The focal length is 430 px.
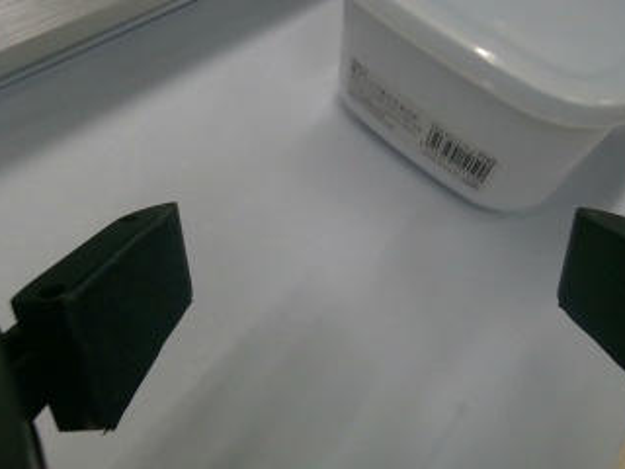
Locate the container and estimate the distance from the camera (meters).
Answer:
(518, 88), 0.114 meters

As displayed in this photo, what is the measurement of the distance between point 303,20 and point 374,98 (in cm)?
8.7

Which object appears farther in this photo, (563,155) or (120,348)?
(563,155)

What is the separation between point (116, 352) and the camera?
0.074 metres

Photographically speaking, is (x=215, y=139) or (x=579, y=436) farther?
(x=215, y=139)

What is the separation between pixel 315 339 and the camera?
5.47 inches

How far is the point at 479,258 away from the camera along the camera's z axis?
0.157 metres

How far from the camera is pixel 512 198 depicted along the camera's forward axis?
0.155 metres

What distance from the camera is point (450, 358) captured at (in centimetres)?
13.7

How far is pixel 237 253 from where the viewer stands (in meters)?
0.154

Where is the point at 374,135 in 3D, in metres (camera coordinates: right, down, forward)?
(0.028, -0.043, 0.186)

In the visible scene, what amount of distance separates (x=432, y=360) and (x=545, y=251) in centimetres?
6.7

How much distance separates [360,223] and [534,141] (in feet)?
0.219

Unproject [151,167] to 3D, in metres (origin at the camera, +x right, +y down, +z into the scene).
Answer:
(-0.063, -0.026, 0.172)

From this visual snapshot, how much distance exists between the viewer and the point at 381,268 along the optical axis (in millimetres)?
153

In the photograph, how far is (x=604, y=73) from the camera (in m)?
0.115

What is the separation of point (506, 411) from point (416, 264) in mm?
56

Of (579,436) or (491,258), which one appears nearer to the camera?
(579,436)
